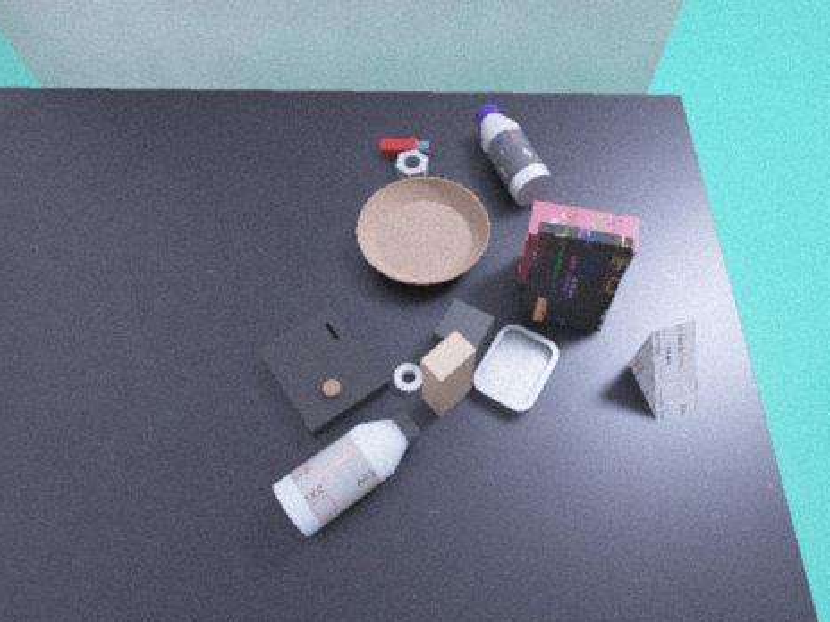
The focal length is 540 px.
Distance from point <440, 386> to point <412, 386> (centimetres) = 8
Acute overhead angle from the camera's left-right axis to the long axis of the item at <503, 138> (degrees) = 68
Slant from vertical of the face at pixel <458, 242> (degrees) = 90
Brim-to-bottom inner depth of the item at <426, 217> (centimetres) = 2
